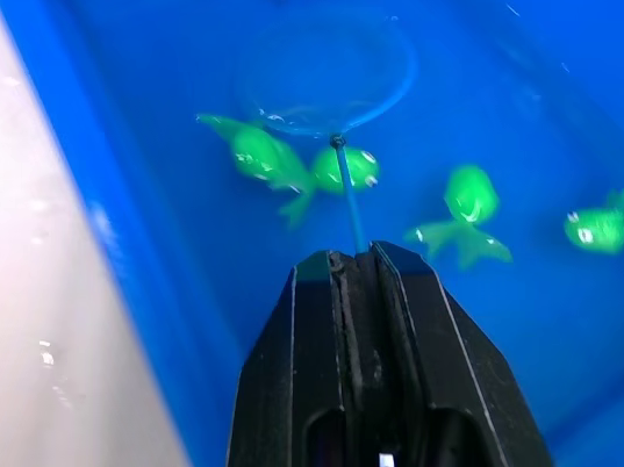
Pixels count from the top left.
### the depth at the spot at pixel (40, 300)?
0.178m

### Depth estimate for the spot at pixel (95, 409), please.
0.164m

### What's the depth to the spot at pixel (452, 308)?
0.066m

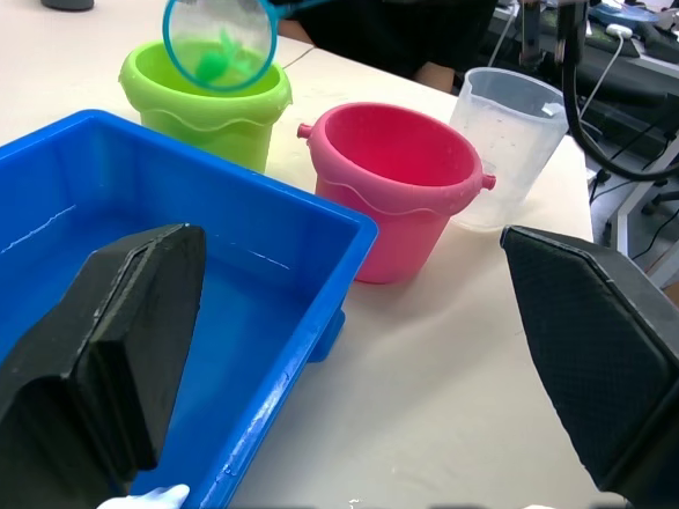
### the depth at the spot at pixel (425, 142)?
0.358m

### Depth estimate for the spot at pixel (381, 403), please.
0.269m

### What's the depth to the spot at pixel (244, 185)?
0.265m

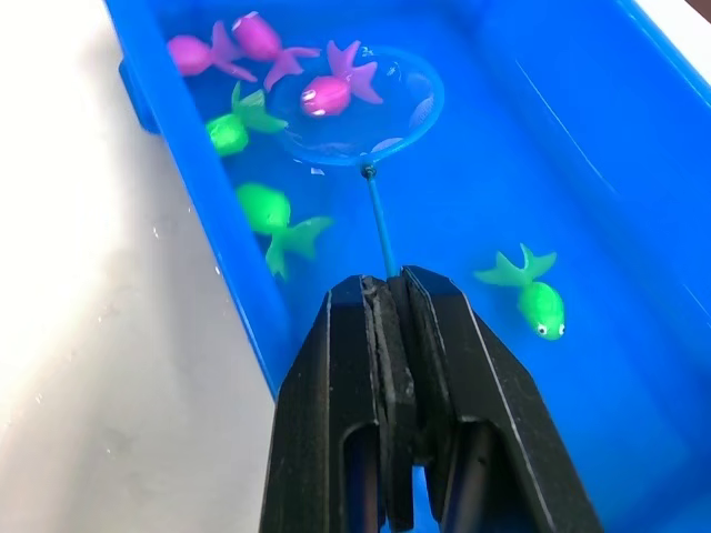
### the depth at the spot at pixel (286, 240)?
0.166m

### Depth estimate for the spot at pixel (278, 255), please.
0.164m

### What's the depth to the spot at pixel (312, 239)?
0.168m

